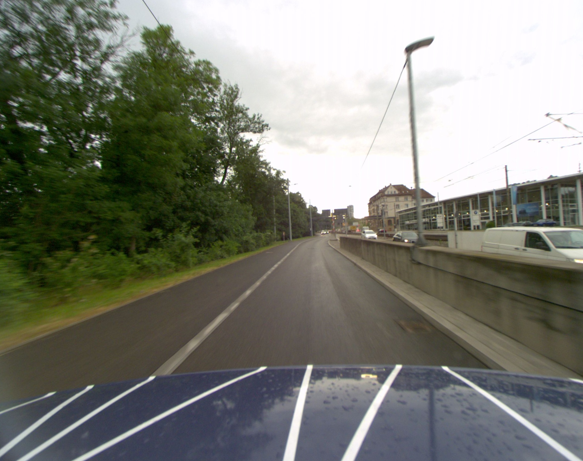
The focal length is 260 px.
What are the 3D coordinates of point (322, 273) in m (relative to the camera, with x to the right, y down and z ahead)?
(1.25, 1.68, 10.09)

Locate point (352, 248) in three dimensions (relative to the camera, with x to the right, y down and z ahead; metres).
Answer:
(3.68, 1.04, 15.30)

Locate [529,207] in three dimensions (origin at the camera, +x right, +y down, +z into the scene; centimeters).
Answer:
(4919, -481, 5061)

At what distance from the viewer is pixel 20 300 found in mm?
5942

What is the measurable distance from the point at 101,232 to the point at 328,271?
10.9m

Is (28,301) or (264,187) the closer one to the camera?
(28,301)

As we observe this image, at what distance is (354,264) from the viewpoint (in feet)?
37.8

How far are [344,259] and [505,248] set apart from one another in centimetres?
728

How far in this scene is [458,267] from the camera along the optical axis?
13.0 feet

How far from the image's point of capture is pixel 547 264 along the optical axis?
27.8ft

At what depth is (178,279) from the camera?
404 inches

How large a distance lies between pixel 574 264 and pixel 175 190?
768 inches

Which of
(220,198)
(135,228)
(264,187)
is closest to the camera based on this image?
(135,228)

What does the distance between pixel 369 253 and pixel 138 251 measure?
45.6ft

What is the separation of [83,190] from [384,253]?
11986 millimetres

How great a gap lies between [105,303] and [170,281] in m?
2.99

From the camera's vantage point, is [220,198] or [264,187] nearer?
[220,198]

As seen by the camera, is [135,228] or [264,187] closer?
[135,228]

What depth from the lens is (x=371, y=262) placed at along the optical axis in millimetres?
10249

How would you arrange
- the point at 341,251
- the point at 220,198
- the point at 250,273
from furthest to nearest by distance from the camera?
the point at 220,198, the point at 341,251, the point at 250,273

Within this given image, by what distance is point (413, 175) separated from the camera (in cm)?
582

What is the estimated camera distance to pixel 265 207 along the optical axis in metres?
41.6

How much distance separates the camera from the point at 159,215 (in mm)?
16184
